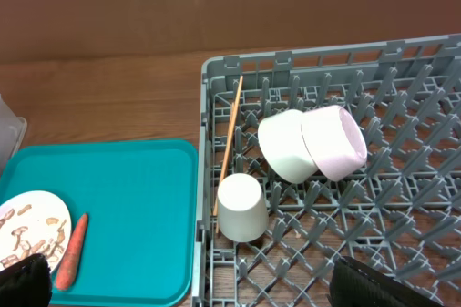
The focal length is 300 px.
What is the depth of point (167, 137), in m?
0.612
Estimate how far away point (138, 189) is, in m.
0.555
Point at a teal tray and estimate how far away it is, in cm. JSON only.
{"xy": [124, 181], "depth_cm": 56.8}
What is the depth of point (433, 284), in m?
0.396
